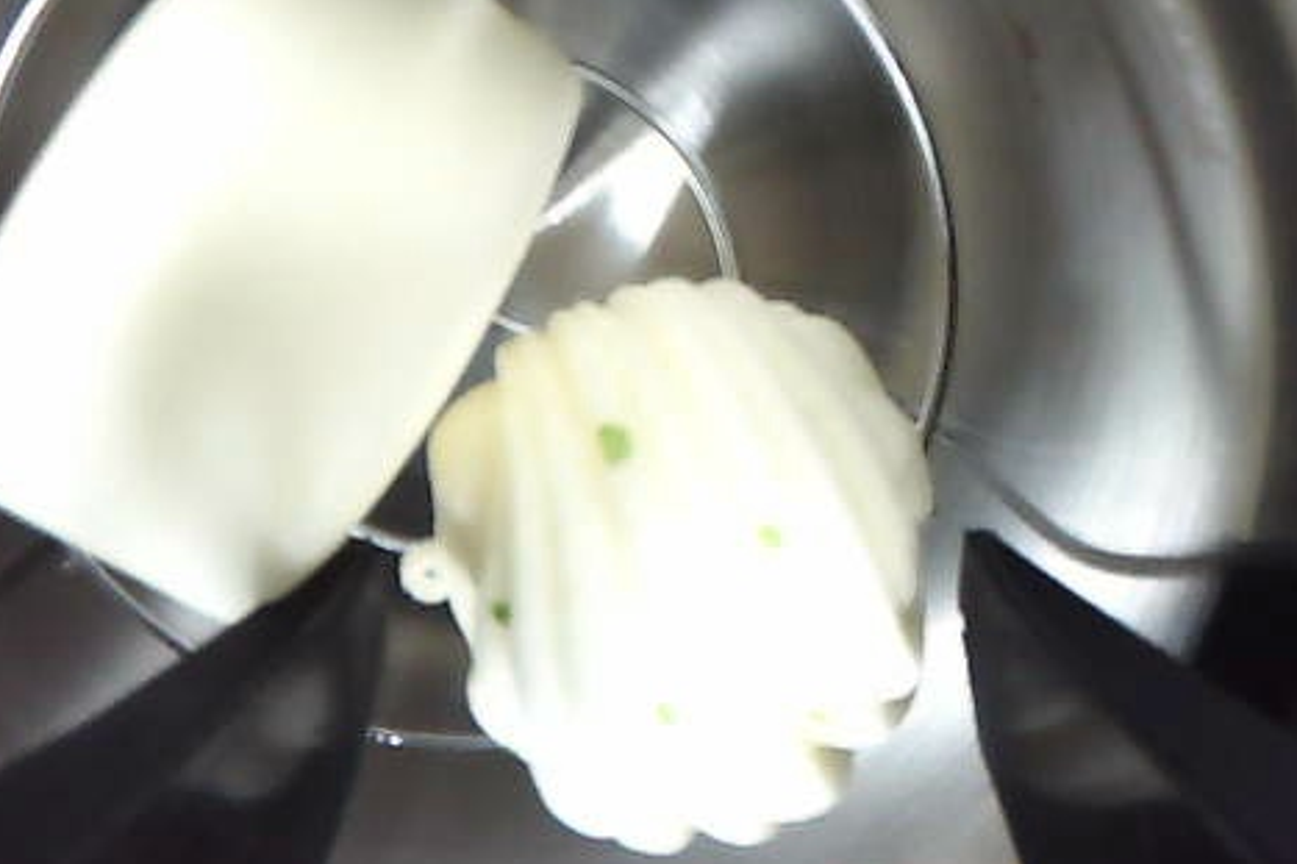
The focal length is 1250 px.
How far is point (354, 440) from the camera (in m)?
0.105
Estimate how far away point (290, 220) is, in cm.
10.0
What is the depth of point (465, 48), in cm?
10.9
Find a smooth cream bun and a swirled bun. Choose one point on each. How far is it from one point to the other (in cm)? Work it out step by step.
Smooth cream bun: pixel (245, 323), depth ~ 10.0 cm
Swirled bun: pixel (692, 559), depth ~ 11.4 cm
Gap across the image ~ 4.2 cm
Depth gap = 11.4 - 10.0 = 1.4 cm
Total distance = sqrt(gap across the image**2 + depth gap**2) = sqrt(4.2**2 + 1.4**2) = 4.4 cm
